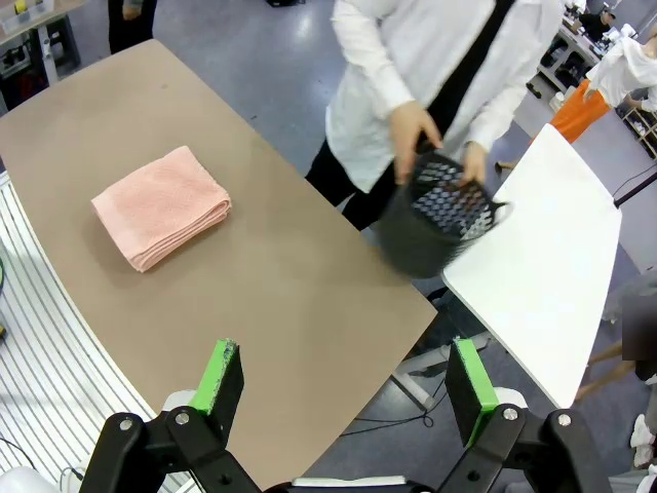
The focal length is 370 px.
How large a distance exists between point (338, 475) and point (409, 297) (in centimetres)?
106.8

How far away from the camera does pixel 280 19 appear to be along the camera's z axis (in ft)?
8.561

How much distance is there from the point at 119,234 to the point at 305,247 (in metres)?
0.395

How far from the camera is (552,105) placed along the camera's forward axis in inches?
133.77

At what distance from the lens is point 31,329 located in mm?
664

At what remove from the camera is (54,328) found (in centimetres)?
68.8

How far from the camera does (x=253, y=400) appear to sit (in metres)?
0.648

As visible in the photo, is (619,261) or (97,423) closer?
(97,423)

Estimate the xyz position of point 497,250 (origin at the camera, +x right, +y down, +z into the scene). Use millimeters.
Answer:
(483, -8, 997)

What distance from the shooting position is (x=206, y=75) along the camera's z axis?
211.1cm

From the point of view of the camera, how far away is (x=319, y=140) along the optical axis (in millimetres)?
2132

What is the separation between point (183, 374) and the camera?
0.629 m

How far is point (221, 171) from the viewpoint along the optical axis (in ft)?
2.734

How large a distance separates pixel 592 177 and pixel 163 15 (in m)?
3.087

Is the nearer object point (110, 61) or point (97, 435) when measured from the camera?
point (97, 435)

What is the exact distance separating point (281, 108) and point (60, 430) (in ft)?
6.695

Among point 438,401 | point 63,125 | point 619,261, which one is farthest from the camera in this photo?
point 619,261

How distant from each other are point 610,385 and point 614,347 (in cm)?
60.5

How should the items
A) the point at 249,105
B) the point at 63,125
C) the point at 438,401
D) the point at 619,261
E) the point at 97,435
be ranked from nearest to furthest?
1. the point at 97,435
2. the point at 63,125
3. the point at 438,401
4. the point at 249,105
5. the point at 619,261

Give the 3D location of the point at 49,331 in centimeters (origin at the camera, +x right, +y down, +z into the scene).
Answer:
(-65.7, 18.4, 68.0)

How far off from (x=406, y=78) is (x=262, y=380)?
28.18 inches

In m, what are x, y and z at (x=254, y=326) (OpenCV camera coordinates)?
(-0.149, 0.144, 0.709)

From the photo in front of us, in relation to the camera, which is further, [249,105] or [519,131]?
[519,131]
